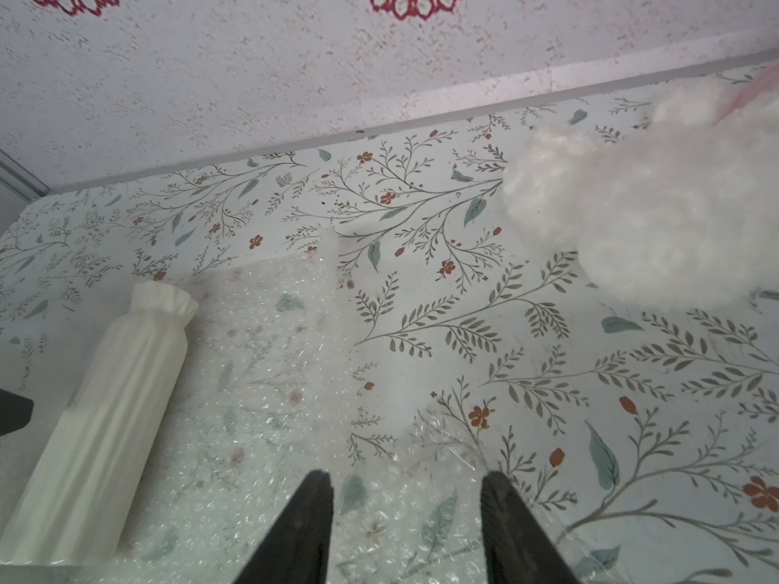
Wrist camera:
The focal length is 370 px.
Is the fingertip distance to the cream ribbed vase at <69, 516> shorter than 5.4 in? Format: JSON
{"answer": false}
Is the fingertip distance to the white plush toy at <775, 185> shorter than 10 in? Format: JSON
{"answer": true}
